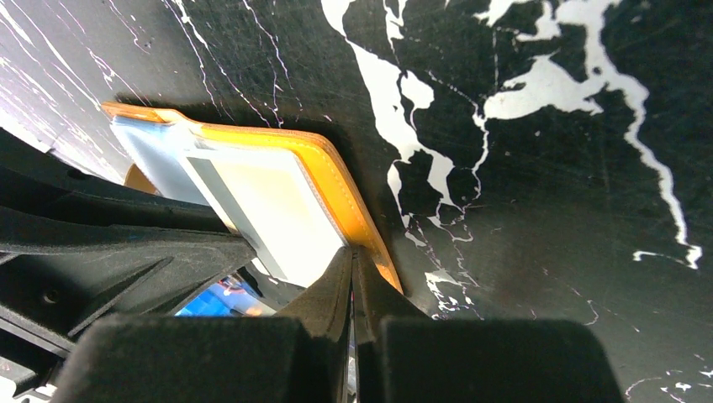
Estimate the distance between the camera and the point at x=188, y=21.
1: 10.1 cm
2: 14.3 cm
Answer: 1
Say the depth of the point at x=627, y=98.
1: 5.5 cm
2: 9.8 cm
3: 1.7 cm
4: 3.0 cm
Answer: 1
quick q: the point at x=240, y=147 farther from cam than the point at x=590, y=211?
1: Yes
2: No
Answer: 1
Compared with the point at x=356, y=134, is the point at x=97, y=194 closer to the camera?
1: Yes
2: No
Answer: 2
